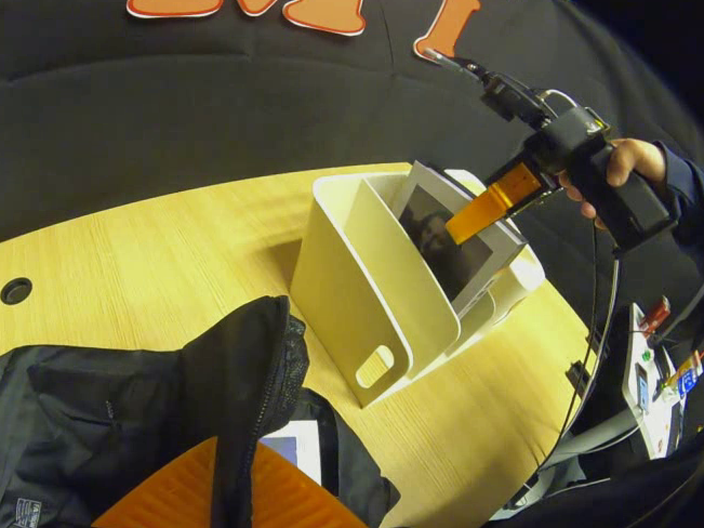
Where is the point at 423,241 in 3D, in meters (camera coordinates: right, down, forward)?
(0.093, -0.033, 0.438)

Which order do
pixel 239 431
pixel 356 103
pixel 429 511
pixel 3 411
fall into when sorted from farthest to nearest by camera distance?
pixel 356 103 > pixel 429 511 > pixel 3 411 > pixel 239 431

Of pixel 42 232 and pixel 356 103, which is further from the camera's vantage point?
pixel 356 103

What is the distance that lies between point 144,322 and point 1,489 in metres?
0.30

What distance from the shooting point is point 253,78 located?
0.47 metres

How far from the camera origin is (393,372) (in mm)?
336

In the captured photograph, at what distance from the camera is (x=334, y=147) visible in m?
0.72

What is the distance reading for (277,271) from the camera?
515 mm

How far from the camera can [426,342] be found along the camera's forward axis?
41.0 centimetres

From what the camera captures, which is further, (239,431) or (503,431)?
(503,431)

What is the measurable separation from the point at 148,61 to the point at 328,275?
0.40 metres

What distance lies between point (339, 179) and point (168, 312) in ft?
0.96

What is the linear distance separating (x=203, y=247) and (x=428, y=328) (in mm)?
358

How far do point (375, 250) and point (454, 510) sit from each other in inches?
15.70

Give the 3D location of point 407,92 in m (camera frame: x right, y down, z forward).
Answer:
(0.159, -0.427, 0.687)

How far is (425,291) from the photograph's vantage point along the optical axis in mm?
398

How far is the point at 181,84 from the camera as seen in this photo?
401 millimetres

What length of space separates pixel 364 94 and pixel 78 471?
0.81 metres

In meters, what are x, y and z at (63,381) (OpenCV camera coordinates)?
(-0.281, 0.130, 0.236)

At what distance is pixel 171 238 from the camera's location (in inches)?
19.64

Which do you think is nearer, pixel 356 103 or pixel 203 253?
pixel 203 253

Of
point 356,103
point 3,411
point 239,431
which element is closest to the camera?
point 239,431

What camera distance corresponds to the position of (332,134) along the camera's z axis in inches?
26.93
